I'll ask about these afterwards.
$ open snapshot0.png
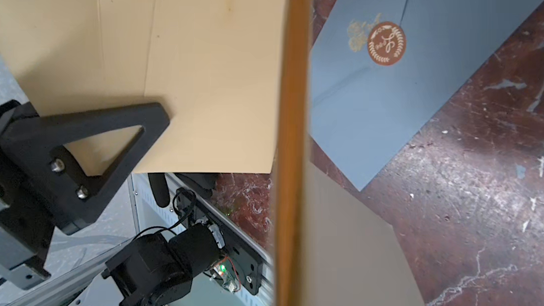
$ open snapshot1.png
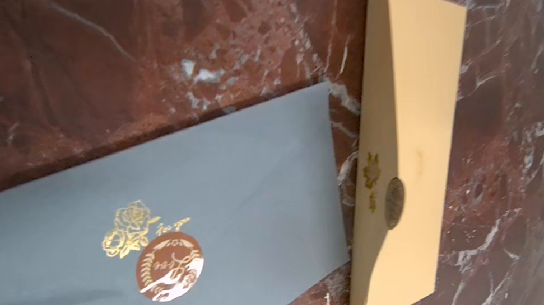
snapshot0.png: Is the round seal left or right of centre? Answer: Right.
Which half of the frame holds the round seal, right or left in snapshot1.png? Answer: Left.
